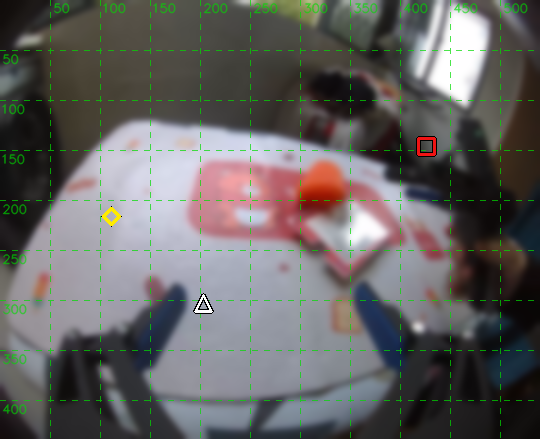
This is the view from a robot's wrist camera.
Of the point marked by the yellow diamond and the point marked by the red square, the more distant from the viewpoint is the point marked by the red square.
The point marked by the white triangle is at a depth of 7.1 inches.
